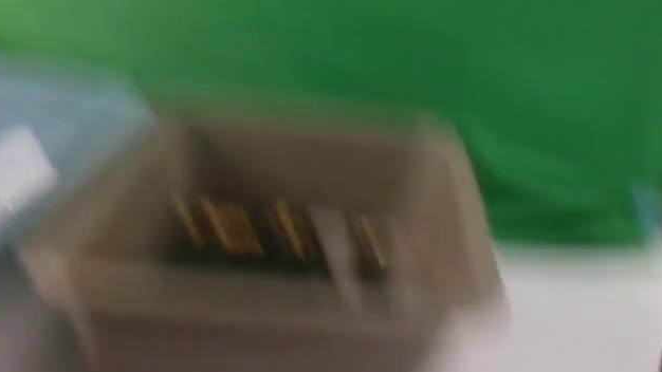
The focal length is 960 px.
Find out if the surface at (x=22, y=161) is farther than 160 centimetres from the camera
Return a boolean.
false
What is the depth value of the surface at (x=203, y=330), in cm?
47.2 centimetres
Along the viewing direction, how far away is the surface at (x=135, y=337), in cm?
48.4 centimetres
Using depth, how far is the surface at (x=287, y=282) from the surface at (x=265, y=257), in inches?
1.7 inches
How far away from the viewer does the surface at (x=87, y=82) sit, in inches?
28.4 inches
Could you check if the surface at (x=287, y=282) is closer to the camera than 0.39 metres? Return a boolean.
false
